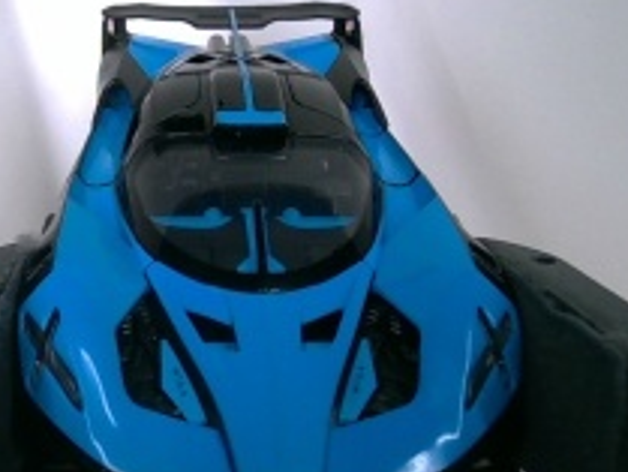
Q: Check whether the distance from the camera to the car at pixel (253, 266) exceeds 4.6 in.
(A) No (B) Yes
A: A
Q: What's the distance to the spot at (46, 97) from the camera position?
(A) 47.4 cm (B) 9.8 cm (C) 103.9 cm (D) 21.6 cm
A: D
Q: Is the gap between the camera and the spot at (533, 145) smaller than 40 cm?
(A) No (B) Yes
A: B
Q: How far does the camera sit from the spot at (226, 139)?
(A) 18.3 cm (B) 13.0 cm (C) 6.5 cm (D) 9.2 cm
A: D
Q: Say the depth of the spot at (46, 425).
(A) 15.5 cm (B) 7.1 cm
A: B
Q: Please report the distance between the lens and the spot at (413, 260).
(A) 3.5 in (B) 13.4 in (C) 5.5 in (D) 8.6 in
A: A
